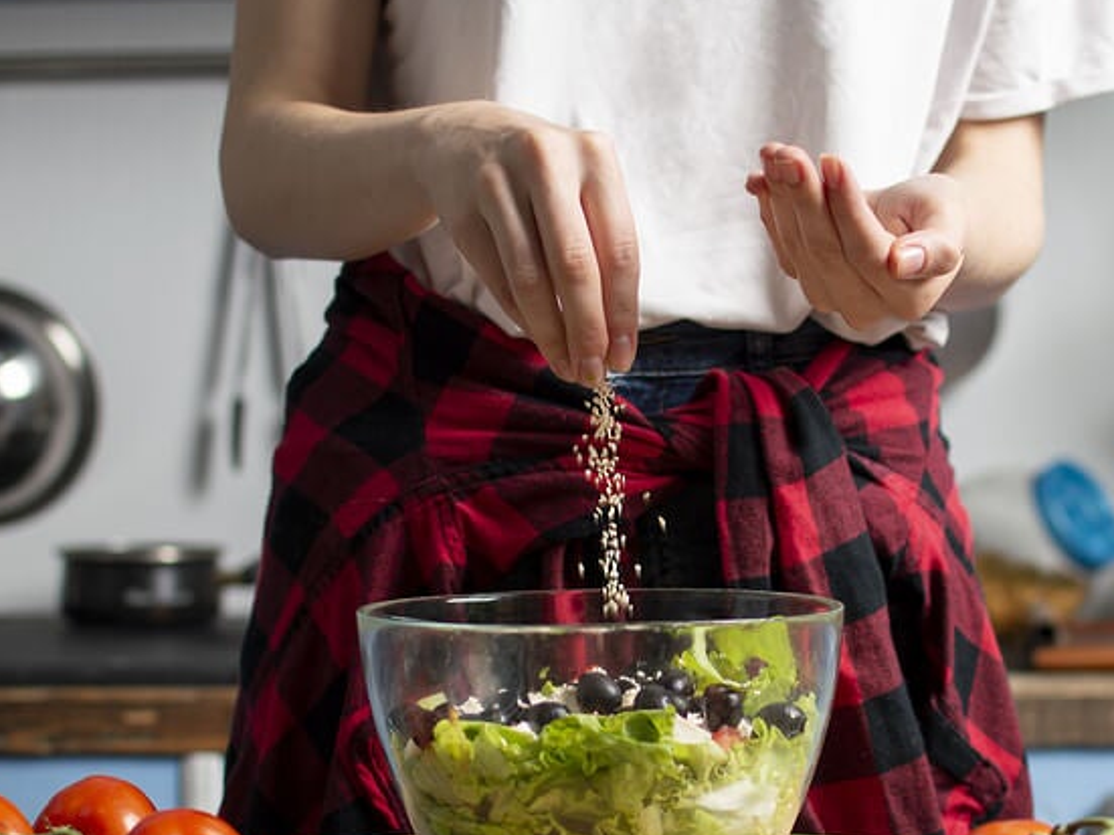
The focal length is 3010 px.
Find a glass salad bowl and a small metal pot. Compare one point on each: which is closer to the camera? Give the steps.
Glass salad bowl: at (601, 738), depth ≈ 133.9 cm
Small metal pot: at (144, 585), depth ≈ 245.4 cm
Comparison: 133.9 < 245.4
Closer to the camera: glass salad bowl
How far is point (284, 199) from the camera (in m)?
1.53
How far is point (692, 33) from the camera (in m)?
1.58
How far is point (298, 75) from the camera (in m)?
1.57
